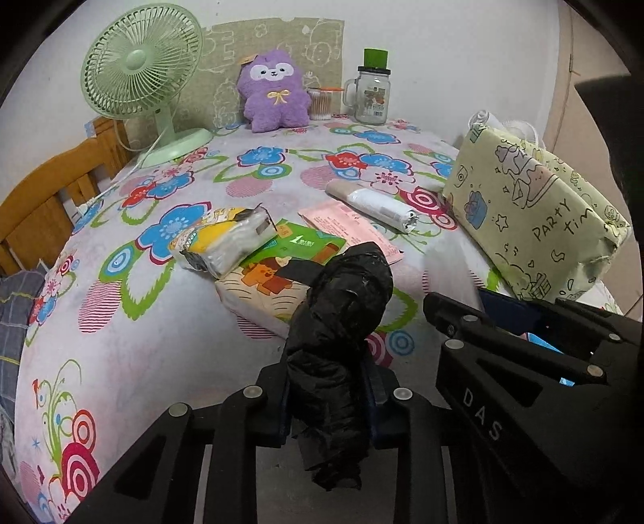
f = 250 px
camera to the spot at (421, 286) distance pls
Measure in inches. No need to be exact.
About 6 in
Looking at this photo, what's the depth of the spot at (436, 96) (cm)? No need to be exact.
About 55 cm
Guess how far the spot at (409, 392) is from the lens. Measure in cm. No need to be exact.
About 7 cm
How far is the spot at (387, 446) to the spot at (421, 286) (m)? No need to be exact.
About 0.12 m
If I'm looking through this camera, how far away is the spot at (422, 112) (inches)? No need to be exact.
About 23 in
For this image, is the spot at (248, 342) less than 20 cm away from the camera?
Yes
